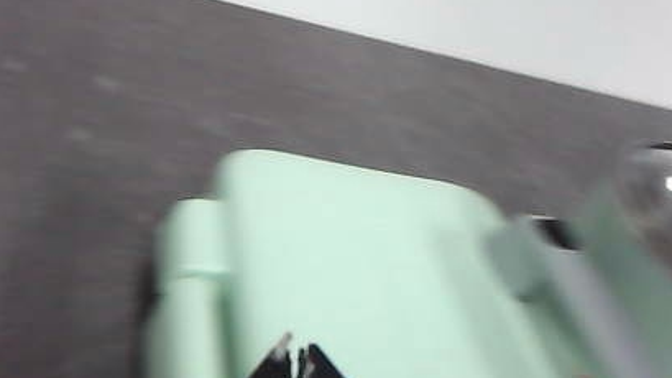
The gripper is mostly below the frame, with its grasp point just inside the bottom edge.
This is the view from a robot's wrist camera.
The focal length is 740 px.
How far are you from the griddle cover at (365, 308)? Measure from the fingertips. 196 mm
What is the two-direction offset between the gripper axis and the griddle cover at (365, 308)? right: 29 mm, down: 86 mm
